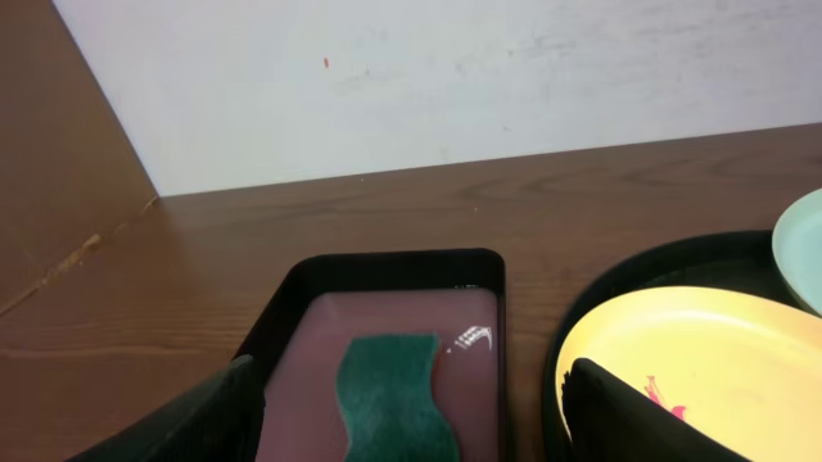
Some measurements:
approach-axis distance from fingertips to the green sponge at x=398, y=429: 0.091 metres.
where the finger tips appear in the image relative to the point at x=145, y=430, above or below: Above.
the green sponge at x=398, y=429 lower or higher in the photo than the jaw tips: Lower.
